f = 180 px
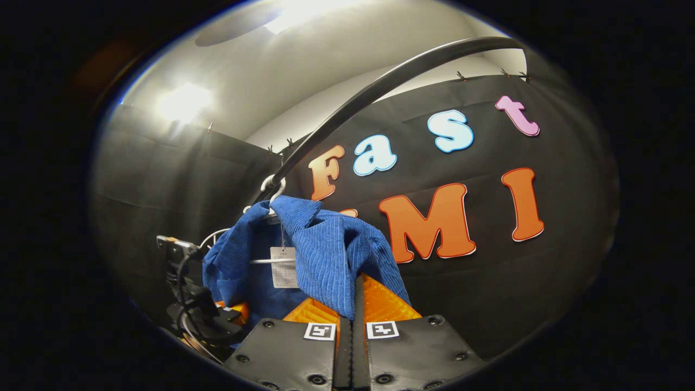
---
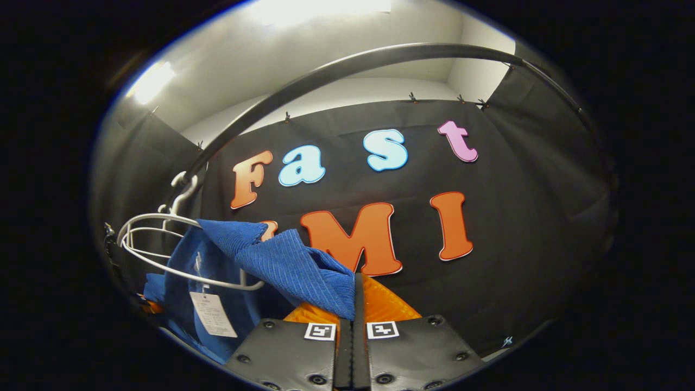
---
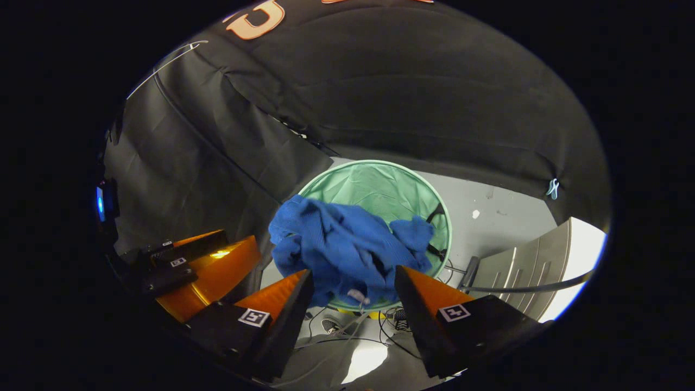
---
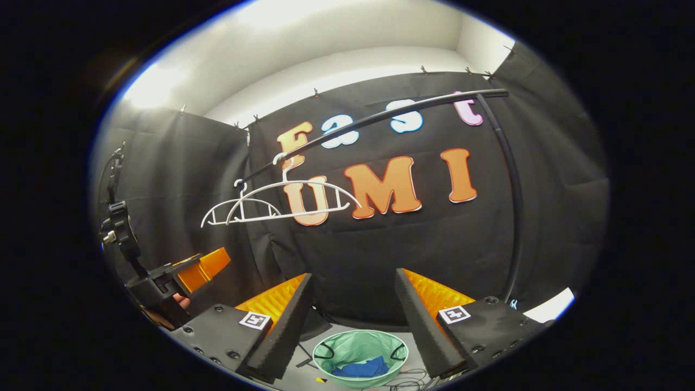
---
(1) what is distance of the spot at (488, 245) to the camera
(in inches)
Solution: ~17.7 in
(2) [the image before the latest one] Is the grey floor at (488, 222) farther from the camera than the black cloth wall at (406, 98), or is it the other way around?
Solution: The grey floor
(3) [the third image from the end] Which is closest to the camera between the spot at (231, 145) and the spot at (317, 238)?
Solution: The spot at (317, 238)
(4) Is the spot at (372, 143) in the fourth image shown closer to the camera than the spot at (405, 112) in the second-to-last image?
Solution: No
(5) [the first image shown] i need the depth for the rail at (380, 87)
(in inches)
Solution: ~4.8 in
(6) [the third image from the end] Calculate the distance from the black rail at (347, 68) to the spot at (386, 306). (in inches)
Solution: ~7.2 in
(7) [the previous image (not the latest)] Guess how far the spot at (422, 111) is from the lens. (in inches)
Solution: ~18.2 in
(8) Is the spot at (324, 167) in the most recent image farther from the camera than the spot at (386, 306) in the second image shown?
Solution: Yes
